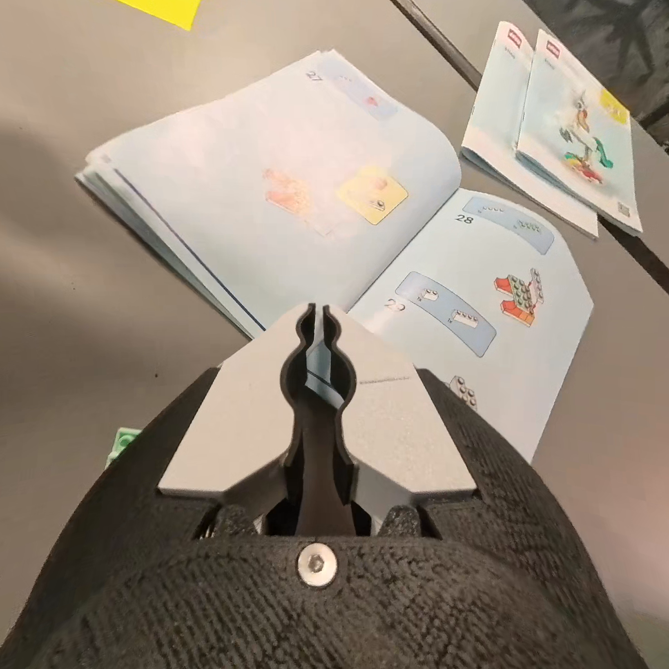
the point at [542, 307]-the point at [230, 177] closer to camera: The point at [230, 177]
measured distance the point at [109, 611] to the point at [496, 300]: 7.3 in
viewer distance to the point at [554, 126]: 10.8 in
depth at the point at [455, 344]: 6.4 in
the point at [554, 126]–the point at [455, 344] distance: 9.4 in
